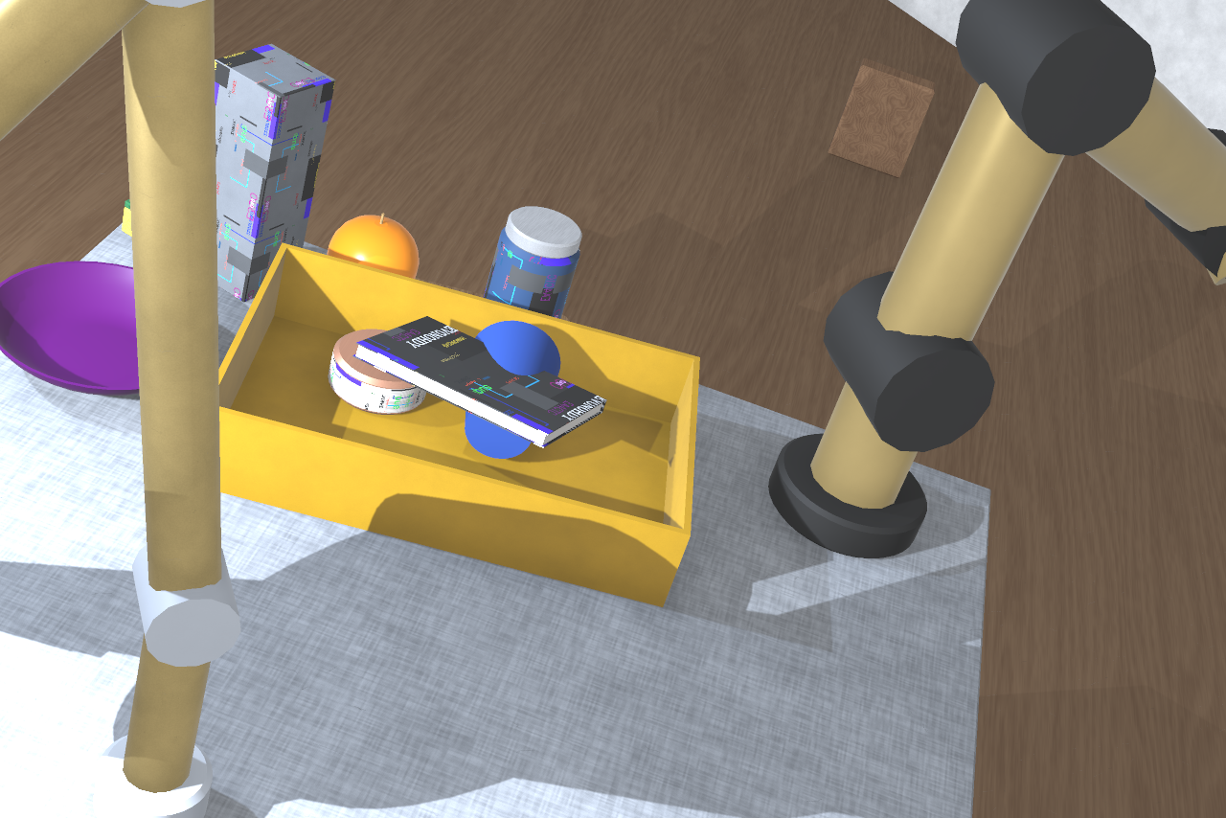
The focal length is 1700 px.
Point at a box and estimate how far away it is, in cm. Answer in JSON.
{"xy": [264, 159], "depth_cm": 144.2}
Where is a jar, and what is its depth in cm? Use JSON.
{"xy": [534, 261], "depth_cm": 150.1}
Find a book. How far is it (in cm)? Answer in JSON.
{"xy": [480, 380], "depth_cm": 136.8}
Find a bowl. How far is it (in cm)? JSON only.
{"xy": [73, 326], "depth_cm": 141.6}
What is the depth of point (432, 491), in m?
1.287
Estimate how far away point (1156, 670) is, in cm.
263.9
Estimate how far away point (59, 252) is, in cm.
275.6
